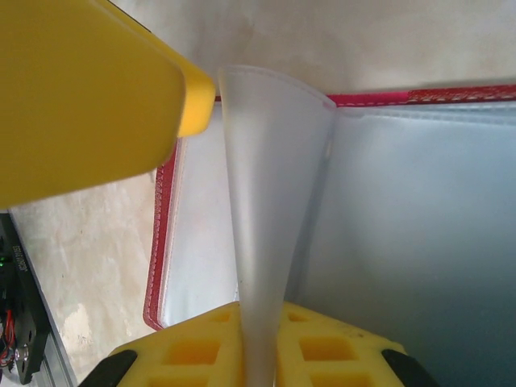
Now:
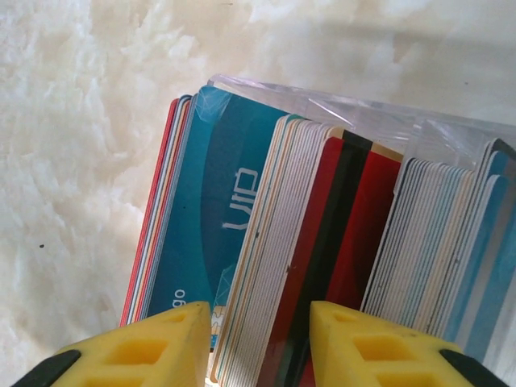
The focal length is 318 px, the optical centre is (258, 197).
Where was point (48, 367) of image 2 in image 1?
on the gripper
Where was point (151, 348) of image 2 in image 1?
on the gripper
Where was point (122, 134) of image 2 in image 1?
out of view
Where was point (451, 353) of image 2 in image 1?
on the gripper
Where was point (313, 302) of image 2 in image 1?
on the gripper
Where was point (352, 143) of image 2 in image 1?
moved
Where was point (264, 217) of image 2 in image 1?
moved
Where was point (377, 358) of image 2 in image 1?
on the gripper
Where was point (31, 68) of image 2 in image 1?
out of view
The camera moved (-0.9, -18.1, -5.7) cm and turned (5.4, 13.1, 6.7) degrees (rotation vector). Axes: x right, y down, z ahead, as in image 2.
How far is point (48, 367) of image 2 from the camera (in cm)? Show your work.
Same point in image 1: it moves with the camera, so can't triangulate
Depth by eye ≈ 5.9 cm
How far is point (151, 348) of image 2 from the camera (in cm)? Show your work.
Same point in image 1: it moves with the camera, so can't triangulate
Depth by eye ≈ 7.1 cm
